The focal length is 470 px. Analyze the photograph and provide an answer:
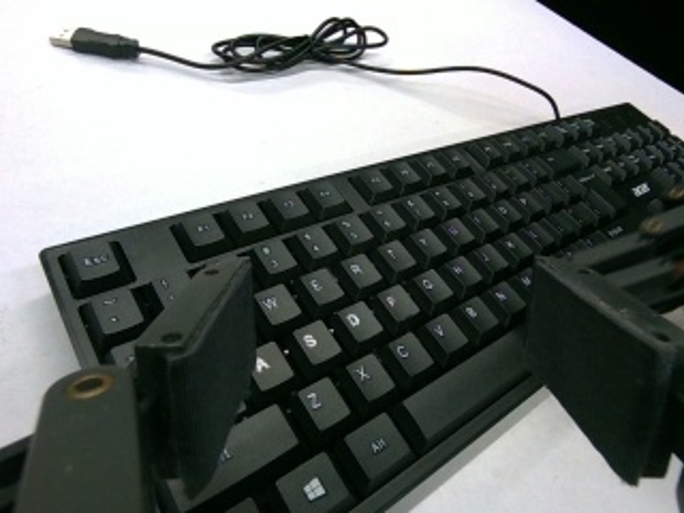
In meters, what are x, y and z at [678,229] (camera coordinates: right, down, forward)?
(0.137, -0.011, 0.183)

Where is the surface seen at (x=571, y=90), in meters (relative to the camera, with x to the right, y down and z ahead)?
(0.208, -0.150, 0.412)

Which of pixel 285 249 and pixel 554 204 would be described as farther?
pixel 554 204

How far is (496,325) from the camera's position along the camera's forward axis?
0.608 ft

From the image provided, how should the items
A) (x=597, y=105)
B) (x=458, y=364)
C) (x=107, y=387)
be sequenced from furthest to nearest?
(x=597, y=105) → (x=458, y=364) → (x=107, y=387)

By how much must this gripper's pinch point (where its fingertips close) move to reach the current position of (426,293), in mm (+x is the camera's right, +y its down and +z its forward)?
(21, 7, 71)

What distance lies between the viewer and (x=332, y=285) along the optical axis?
17.6 centimetres

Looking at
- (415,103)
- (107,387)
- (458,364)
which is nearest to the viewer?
(107,387)

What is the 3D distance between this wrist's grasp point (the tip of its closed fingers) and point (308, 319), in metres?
0.063

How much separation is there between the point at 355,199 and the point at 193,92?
0.423 feet

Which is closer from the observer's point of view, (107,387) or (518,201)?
(107,387)

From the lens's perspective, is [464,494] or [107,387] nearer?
[107,387]

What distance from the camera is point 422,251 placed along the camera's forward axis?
0.199m

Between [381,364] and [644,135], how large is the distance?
1.001 ft

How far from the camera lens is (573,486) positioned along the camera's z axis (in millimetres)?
169

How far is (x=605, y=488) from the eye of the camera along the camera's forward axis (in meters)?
0.171

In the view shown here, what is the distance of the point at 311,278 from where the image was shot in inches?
6.89

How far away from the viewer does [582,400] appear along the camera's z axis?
82 millimetres

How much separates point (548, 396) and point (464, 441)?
5.9 centimetres

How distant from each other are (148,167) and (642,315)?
212mm

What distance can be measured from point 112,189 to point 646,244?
0.228 metres

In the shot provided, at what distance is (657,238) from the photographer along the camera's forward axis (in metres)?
0.183

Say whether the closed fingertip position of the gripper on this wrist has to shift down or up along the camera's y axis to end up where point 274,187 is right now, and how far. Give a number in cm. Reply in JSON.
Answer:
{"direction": "up", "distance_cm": 4.3}

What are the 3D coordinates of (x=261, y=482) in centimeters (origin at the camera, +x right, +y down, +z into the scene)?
(-2.3, 6.4, 13.2)

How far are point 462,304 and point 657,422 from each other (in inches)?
4.71

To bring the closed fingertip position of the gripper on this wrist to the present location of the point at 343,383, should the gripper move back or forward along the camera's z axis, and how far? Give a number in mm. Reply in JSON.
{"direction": "forward", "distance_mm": 43}

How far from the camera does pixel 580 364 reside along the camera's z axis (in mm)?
82
